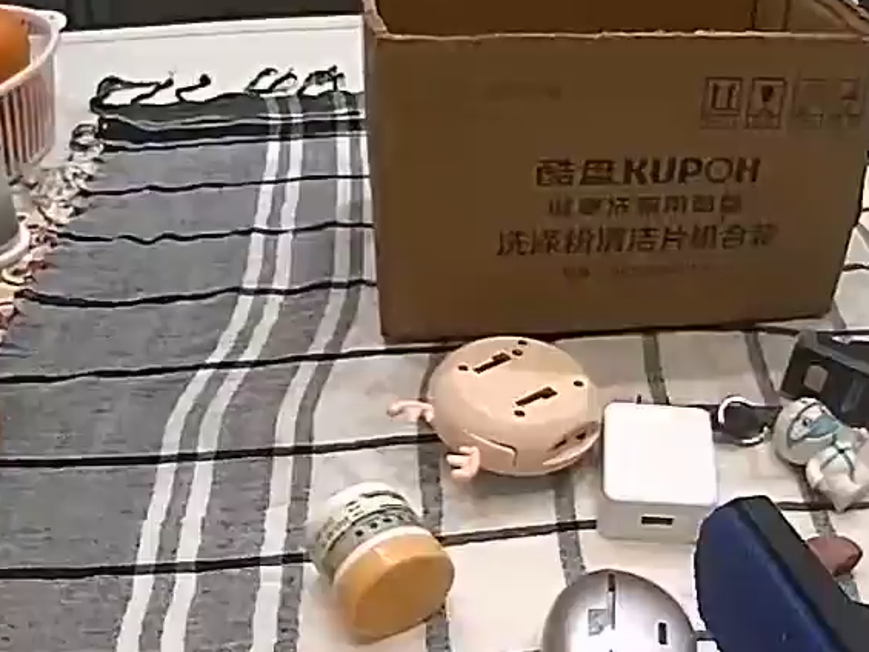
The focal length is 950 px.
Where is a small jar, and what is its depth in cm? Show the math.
Position in the image: (388, 569)
Edge pixels: (331, 585), (429, 531)
Span in pixels = sqrt((429 - 331)**2 + (585 - 531)**2) = 112 px
Real span ~ 3.7 cm
Distance from the camera = focal length * real span / span in pixels = 950 * 3.7 / 112 = 31.4 cm
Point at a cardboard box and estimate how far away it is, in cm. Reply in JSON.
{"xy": [602, 139], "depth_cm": 37.4}
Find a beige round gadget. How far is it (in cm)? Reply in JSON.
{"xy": [508, 402], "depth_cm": 35.2}
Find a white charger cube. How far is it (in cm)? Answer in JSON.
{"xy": [662, 451], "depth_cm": 33.9}
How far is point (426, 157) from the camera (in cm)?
38.4
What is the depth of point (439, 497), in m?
0.361
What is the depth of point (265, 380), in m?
0.428
